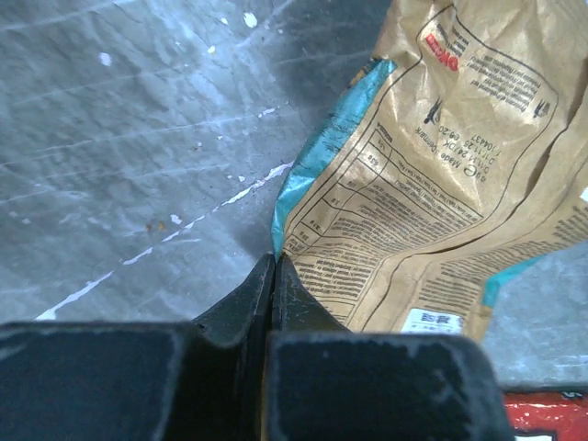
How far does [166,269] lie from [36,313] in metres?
0.137

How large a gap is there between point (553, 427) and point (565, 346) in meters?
0.068

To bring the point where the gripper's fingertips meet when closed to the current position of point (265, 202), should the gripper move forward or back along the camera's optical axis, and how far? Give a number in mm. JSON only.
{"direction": "forward", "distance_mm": 104}

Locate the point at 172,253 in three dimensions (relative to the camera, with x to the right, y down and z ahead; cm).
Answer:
(-9.3, 2.3, 27.7)

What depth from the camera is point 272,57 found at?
0.706ft

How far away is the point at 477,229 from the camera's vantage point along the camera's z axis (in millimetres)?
197

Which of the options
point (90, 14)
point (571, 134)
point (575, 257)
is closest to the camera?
point (571, 134)

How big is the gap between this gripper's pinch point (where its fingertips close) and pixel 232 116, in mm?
126

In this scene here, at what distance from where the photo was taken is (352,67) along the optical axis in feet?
0.702

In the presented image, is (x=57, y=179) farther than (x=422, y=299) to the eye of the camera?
Yes

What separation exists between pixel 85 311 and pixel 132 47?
0.220 metres

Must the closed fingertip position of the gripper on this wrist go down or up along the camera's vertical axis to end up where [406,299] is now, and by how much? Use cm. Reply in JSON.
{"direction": "down", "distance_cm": 2.9}

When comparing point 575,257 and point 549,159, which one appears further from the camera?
point 575,257

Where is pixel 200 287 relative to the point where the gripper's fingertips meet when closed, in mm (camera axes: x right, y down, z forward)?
(-75, 32, 138)

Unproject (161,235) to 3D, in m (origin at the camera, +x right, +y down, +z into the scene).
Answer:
(-0.099, 0.010, 0.271)

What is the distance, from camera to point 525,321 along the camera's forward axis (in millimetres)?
275

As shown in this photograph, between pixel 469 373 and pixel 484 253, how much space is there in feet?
0.682

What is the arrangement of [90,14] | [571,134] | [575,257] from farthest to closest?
[575,257] → [90,14] → [571,134]

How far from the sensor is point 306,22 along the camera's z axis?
0.206m

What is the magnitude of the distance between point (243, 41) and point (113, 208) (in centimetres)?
15.1

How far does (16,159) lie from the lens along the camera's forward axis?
256mm

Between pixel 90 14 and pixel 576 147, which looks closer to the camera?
pixel 576 147

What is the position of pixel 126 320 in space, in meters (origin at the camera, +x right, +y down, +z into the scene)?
(-0.143, 0.084, 0.307)

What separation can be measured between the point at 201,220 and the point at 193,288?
0.201 ft

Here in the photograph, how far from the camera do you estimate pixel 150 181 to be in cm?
25.4

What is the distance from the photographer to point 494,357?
29.1 centimetres

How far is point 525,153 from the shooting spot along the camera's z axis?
18.4cm
